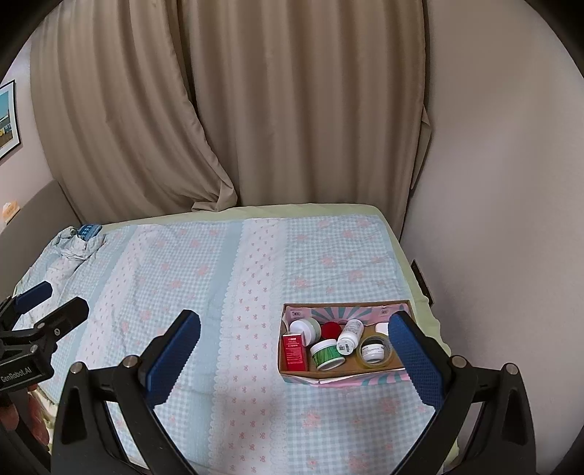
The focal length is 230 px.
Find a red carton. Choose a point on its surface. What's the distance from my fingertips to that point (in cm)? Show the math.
Where the fingertips would meet: pixel (294, 311), depth ≈ 12.9 cm
Red carton: pixel (294, 352), depth ≈ 44.2 cm
Forward = object depth − fingertip depth = 44.2 − 12.9 = 31.3 cm
Right of the fingertips ≈ 0.2 cm
Down from the fingertips ≈ 18.0 cm
Straight-line distance = √(forward² + right² + down²) = √(31.3² + 0.2² + 18.0²) = 36.1 cm
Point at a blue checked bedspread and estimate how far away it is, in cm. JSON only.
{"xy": [204, 278], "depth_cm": 69.6}
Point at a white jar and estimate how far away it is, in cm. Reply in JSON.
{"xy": [306, 329], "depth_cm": 48.4}
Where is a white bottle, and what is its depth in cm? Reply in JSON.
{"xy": [349, 336], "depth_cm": 44.9}
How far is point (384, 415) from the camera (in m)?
0.36
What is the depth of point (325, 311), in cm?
50.8
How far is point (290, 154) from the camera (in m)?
0.86
